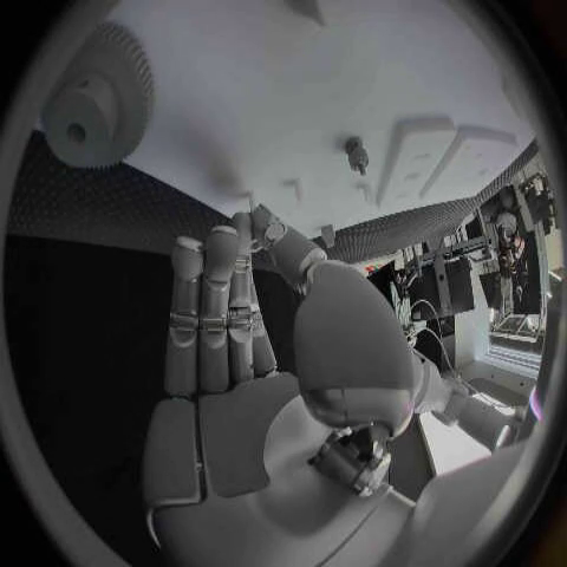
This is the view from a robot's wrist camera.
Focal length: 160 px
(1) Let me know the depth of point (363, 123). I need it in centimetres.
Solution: 7.3 cm.
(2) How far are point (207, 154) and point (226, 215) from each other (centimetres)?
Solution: 7.2 cm.
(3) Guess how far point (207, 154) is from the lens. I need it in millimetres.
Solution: 82 mm.
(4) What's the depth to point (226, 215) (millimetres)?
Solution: 153 mm.
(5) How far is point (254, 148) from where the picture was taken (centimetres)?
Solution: 8.7 cm.
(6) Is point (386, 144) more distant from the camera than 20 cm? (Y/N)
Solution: N.
